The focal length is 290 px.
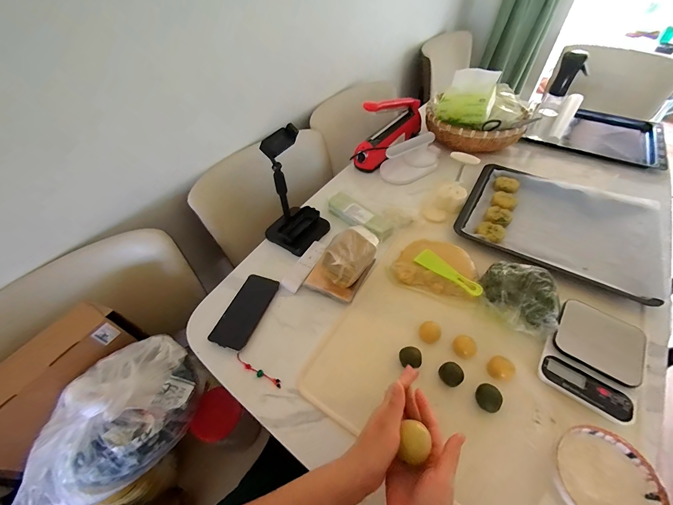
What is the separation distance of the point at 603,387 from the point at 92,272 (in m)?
0.95

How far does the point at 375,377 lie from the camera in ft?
1.63

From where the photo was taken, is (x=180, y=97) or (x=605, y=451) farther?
(x=180, y=97)

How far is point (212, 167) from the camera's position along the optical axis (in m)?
0.77

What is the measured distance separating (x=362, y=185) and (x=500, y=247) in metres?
0.40

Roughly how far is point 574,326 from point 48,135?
0.83 m

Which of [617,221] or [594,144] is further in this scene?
[594,144]

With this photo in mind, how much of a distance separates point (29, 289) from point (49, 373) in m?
0.17

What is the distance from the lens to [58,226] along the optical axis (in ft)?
1.84

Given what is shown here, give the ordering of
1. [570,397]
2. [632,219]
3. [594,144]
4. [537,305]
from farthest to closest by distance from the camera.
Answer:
[594,144], [632,219], [537,305], [570,397]

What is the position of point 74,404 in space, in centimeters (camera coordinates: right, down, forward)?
(-37.0, 21.4, 40.9)

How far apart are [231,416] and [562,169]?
111.9 centimetres

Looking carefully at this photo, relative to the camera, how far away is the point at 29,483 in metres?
0.41

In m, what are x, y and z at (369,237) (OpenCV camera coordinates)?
(0.067, -0.030, 0.587)

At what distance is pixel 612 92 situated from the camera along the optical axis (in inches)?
47.65

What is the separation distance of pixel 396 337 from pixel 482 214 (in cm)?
40.2

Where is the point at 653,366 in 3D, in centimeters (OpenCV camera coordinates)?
(52.8, 19.1, 48.4)

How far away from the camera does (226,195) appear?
787mm

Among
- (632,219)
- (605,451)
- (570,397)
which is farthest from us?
(632,219)

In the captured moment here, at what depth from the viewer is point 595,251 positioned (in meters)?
0.63

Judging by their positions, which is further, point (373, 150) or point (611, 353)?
point (373, 150)

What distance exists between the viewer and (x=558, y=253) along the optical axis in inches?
25.36

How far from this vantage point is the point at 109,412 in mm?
454
